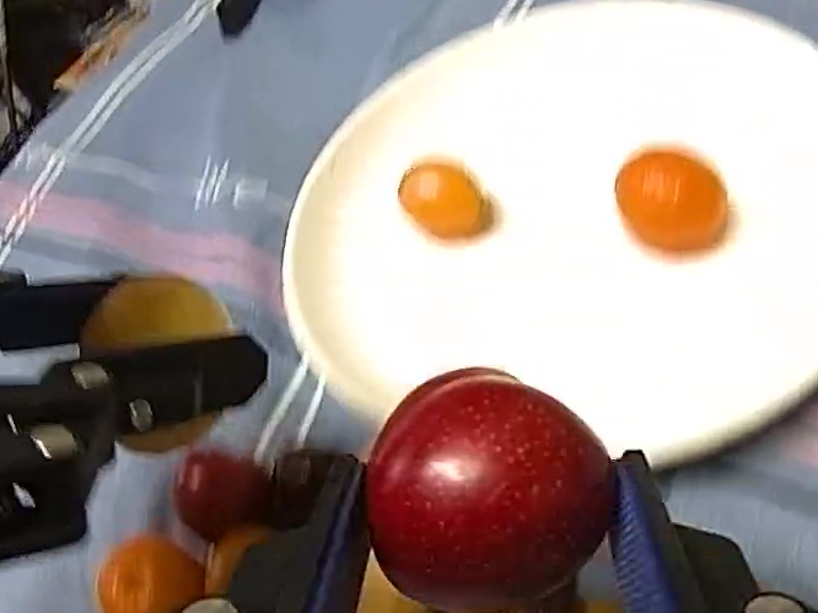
**Question:** Is the red apple seen at (488, 489) small enough across to fit a 3.4in opening? Reply YES or NO.
**Answer:** YES

**Question:** From where this photo was taken, how far away is the red apple seen at (488, 489)? Tell me briefly.
**Answer:** Roughly 4.1in.

